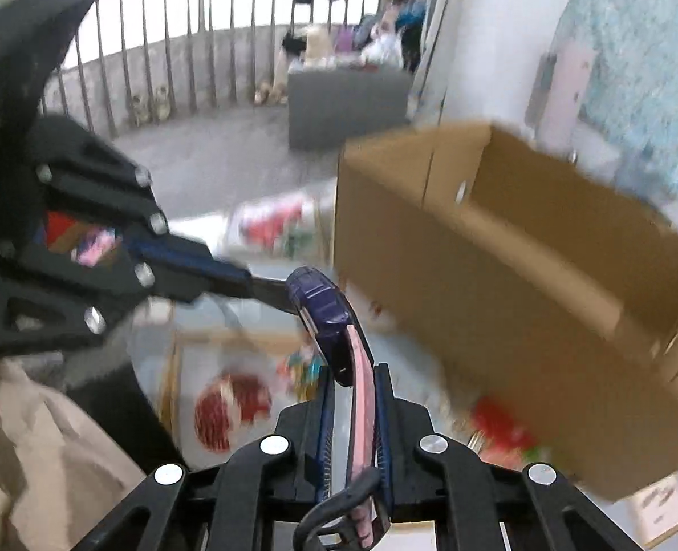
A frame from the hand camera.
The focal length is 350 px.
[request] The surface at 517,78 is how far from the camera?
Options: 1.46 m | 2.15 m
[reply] 1.46 m
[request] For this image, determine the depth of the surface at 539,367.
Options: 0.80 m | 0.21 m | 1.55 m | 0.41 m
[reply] 0.21 m
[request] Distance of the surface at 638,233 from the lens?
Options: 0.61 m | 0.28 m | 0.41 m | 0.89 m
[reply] 0.28 m
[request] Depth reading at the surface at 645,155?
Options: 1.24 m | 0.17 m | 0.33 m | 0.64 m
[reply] 1.24 m
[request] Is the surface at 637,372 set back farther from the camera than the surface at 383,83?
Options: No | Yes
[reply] No
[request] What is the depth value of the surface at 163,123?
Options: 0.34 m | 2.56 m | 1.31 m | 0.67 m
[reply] 2.56 m
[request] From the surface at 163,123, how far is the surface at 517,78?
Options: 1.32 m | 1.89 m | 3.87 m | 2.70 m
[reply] 2.70 m
